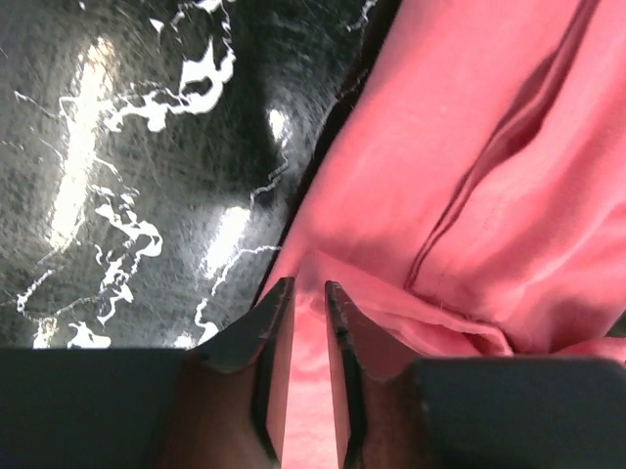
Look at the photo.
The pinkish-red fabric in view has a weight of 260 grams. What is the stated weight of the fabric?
260 grams

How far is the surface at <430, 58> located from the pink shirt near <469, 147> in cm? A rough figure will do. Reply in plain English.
Going straight from the surface at <430, 58> to the pink shirt near <469, 147> covers 5 centimeters.

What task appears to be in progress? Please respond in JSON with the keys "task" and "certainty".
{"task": "handling a piece of fabric with a gripper, possibly to fold or pick it up", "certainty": "moderate"}

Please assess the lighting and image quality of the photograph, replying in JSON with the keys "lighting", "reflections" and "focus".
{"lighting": "adequate, with bright highlights", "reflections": "bright glare on the glossy surface at the left", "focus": "slightly soft, but the main features are discernible"}

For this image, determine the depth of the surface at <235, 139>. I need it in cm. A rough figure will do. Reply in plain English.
The surface at <235, 139> is at a depth of 15 centimeters.

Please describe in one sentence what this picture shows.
A pinkish-red piece of fabric lies on a glossy black surface with white marble-like veining, with two dark gripper fingers visible at the bottom of the frame.

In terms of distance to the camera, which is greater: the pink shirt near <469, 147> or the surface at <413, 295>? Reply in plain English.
Of the pink shirt near <469, 147> and the surface at <413, 295>, the camera is farther from the surface at <413, 295>.

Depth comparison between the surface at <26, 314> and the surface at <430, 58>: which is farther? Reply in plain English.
Of the surface at <26, 314> and the surface at <430, 58>, the one with the larger depth is the surface at <26, 314>.

